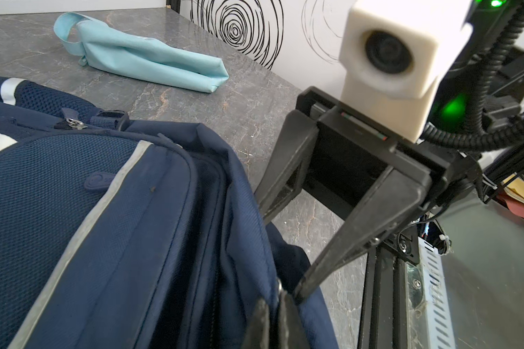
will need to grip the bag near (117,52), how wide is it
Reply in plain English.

Something like 0.07 m.

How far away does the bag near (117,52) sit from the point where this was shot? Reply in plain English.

Roughly 0.37 m.

